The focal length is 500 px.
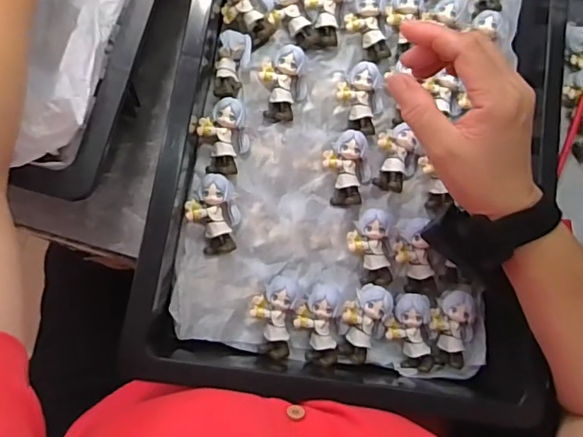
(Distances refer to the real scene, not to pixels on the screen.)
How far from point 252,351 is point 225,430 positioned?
0.134 m

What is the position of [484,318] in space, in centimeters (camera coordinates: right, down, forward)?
(16.1, 8.3, 41.4)

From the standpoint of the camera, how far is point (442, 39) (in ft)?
0.979

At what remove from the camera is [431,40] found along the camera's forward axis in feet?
0.993

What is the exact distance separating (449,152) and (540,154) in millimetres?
140

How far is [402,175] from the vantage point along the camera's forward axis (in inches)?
16.78

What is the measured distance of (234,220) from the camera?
412 mm

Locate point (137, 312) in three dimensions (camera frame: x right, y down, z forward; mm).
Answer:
(-105, 64, 339)

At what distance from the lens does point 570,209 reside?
0.482 metres

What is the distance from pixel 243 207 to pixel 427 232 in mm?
151

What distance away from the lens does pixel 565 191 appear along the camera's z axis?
48.5 centimetres

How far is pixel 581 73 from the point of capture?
18.92 inches

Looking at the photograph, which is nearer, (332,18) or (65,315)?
(332,18)

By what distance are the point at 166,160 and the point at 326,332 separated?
0.180 metres

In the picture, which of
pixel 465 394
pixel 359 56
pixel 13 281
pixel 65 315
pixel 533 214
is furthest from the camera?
pixel 65 315

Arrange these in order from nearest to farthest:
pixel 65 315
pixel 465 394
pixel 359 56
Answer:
pixel 465 394
pixel 359 56
pixel 65 315

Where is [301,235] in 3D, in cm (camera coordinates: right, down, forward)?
(0.9, 1.5, 42.0)

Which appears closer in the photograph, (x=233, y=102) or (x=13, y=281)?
(x=13, y=281)

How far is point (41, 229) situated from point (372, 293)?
0.281 metres

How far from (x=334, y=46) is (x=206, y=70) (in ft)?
0.382

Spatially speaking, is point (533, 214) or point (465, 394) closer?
point (533, 214)

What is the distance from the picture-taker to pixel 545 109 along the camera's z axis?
1.321 ft

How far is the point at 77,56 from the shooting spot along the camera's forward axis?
0.346 m
